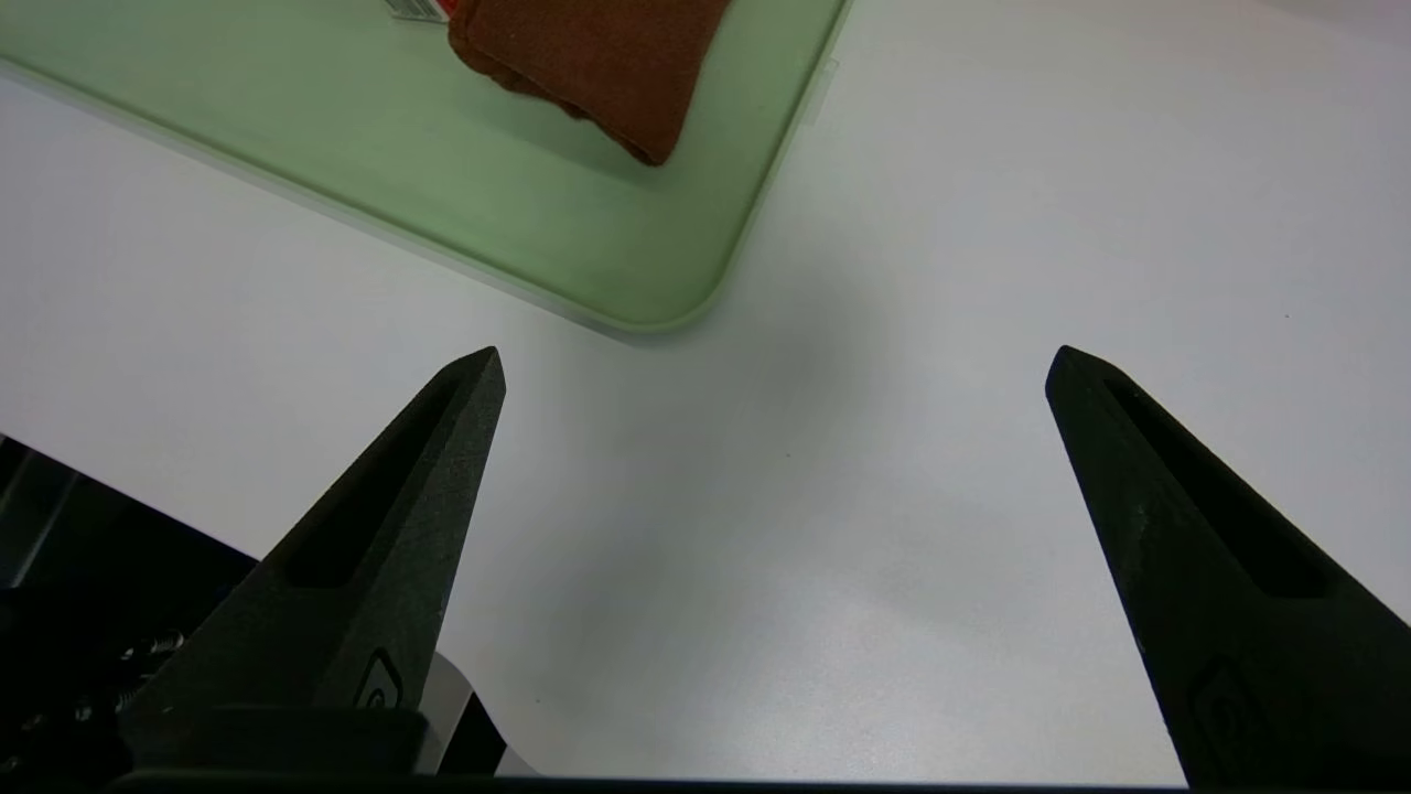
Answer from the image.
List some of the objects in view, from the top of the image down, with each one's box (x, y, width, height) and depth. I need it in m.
- brown cloth: [449, 0, 280, 165]; 0.252 m
- green tray: [0, 0, 845, 332]; 0.304 m

